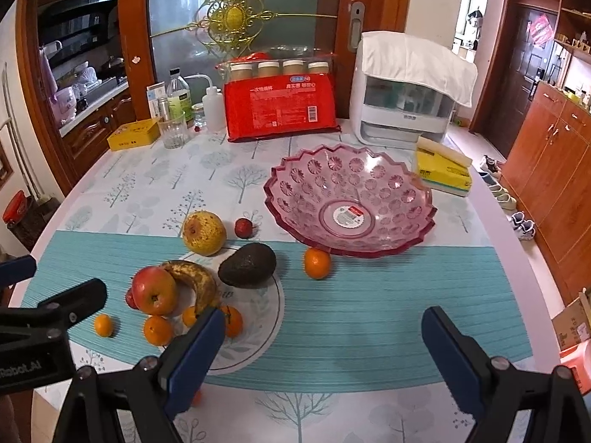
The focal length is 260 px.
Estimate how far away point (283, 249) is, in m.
0.403
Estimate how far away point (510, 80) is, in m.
2.008
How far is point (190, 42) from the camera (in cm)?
56.4
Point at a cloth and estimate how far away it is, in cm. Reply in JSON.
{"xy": [391, 56], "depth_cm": 45.3}
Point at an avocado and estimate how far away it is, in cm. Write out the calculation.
Position in the image: (250, 266)
Endpoints: (235, 251), (261, 283)
Size in the image = √((261 − 235)² + (283 − 251)²) = 41 px
Actual size ≈ 5.4 cm
Distance from the camera = focal length × actual size ÷ size in the image = 260 × 5.4 ÷ 41 = 34.2 cm
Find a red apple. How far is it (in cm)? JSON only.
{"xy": [154, 287], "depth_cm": 27.8}
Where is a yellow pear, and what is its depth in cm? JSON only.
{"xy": [203, 231], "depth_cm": 34.8}
